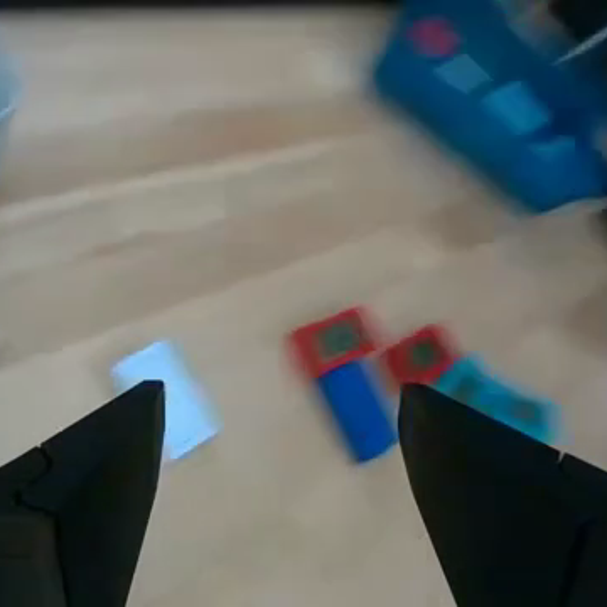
Operator: Give me the longest visible dimension of the dark blue block at pixel (346, 385). (in m) Return JSON.
Robot: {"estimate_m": 0.06}
Operator: How far does the camera sit from the dark blue block at pixel (346, 385) (m)? Return JSON.
Robot: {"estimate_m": 0.37}
Operator: For the dark blue block at pixel (346, 385), is its width over 0.06 m? Return JSON.
Robot: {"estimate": false}
